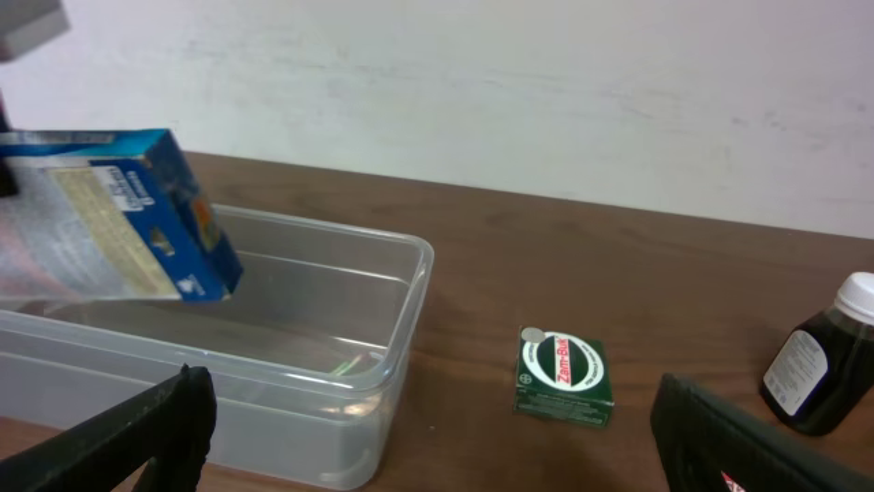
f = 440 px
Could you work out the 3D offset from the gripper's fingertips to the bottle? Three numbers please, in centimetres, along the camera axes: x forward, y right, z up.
(18.9, 24.8, -5.3)
